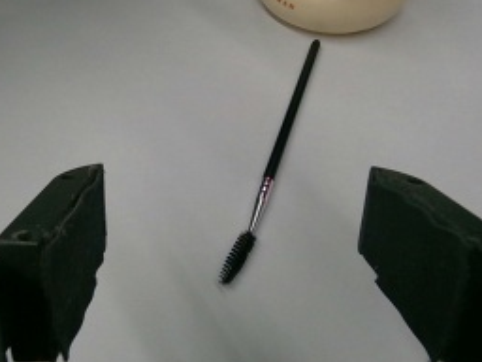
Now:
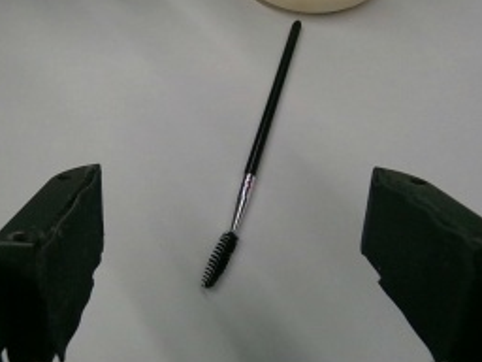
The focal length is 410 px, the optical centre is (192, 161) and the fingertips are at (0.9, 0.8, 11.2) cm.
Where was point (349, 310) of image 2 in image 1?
[363, 311]
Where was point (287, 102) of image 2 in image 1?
[305, 114]
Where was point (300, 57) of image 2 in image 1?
[318, 73]
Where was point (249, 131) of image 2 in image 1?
[267, 139]
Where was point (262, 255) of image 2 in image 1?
[279, 255]
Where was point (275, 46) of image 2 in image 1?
[294, 63]
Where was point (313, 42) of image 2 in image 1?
[331, 60]
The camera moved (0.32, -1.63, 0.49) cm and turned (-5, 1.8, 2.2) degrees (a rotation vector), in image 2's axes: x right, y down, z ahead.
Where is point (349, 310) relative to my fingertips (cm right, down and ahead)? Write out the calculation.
Match in image 1: (363, 311)
Lens distortion: small
Without the rotation = (363, 311) rotated by (5, -1.8, -2.2) degrees = (349, 264)
Parallax in y = 264 − 310 = -46 px
Pixels from centre = 264 − 161 = 103 px
Depth = (focal length × move down − pixels from centre × move ahead) ÷ parallax = (410 × (-1.63) − 103 × 0.49) ÷ (-46) = (-668.3 − 50.47) ÷ (-46) = -718.77 ÷ (-46) = 15.6 cm
Right of the camera = (x − centre x) × depth ÷ focal length = (349 − 192) × 15.6 ÷ 410 = 6.0 cm
Down from the camera = (y − centre y) × depth ÷ focal length = (310 − 161) × 15.6 ÷ 410 = 5.7 cm
From the fingertips = (right, down, depth) − fingertips = (6.0, 5.7, 15.6) − (0.9, 0.8, 11.2) = (5.1, 4.9, 4.4) cm
Would the fingertips close on that exact spot? no
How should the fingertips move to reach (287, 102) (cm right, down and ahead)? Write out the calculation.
Match in image 1: (305, 114)
Lens distortion: small
Without the rotation = (305, 114) rotated by (5, -1.8, -2.2) degrees = (290, 74)
Parallax in y = 74 − 102 = -28 px
Pixels from centre = 74 − 161 = -87 px
Depth = (focal length × move down − pixels from centre × move ahead) ÷ parallax = (410 × (-1.63) − (-87) × 0.49) ÷ (-28) = (-668.3 − (-42.63)) ÷ (-28) = -625.67 ÷ (-28) = 22.3 cm
Right of the camera = (x − centre x) × depth ÷ focal length = (287 − 192) × 22.3 ÷ 410 = 5.2 cm
Down from the camera = (y − centre y) × depth ÷ focal length = (102 − 161) × 22.3 ÷ 410 = -3.2 cm
From the fingertips = (right, down, depth) − fingertips = (5.2, -3.2, 22.3) − (0.9, 0.8, 11.2) = (4.3, -4.0, 11.1) cm
Would the fingertips close on that exact spot? no
